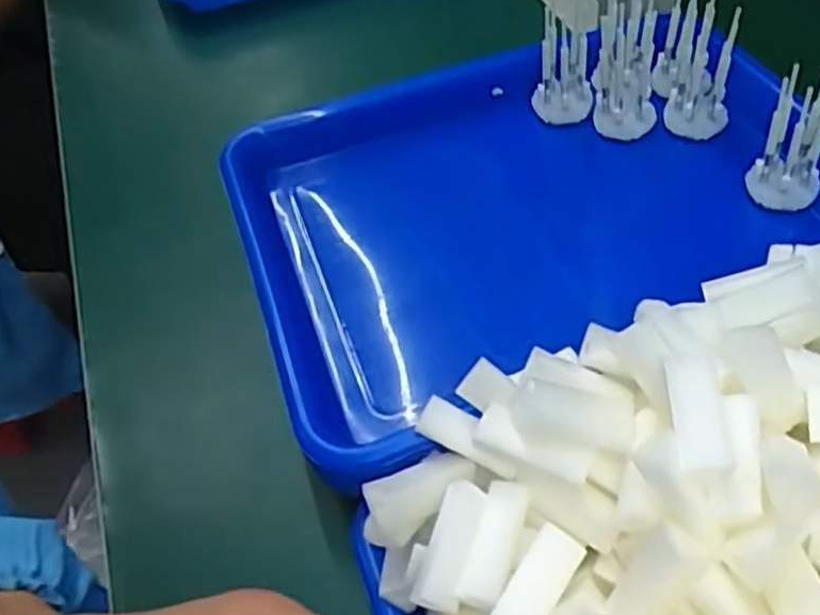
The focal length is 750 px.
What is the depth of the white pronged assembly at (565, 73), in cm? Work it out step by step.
Edges: (561, 17), (545, 123)
Real span: about 6.8 cm
Span in the image = sqrt((561 - 545)^2 + (123 - 17)^2) = 107 px
Depth = focal length * real span / span in the image = 750 * 6.8 / 107 = 47.7 cm
